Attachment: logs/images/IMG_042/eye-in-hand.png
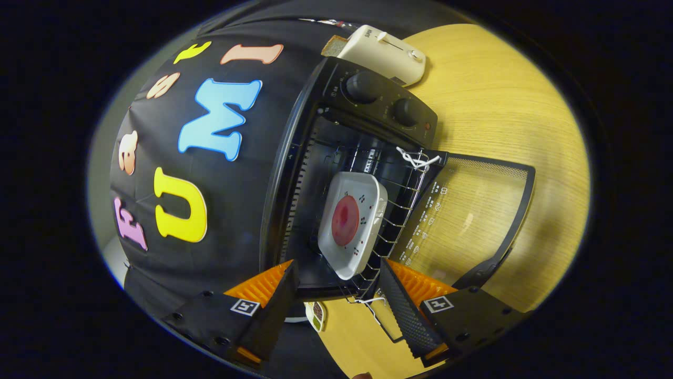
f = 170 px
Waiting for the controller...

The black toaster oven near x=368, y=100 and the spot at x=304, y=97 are 5.6 cm apart.
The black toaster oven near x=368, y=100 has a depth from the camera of 13.3 cm.
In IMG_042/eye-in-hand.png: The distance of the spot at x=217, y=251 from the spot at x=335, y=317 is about 54.9 cm.
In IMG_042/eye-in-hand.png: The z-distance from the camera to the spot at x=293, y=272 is 12.7 cm.
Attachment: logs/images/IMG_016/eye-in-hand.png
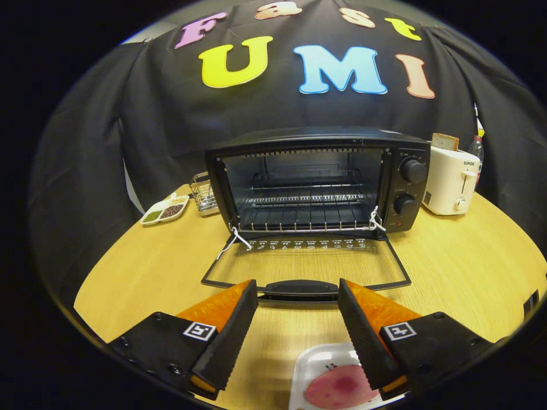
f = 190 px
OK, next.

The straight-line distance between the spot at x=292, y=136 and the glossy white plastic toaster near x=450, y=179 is 31.5 cm.
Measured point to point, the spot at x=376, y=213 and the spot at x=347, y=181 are 19.1 cm apart.
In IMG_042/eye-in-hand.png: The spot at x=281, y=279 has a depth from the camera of 10.4 cm.
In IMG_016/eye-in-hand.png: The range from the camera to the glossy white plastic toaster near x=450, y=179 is 23.3 cm.
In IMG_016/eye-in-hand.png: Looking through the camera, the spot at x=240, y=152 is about 23.9 cm away.
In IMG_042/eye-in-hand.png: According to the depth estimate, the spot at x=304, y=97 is 11.9 cm from the camera.
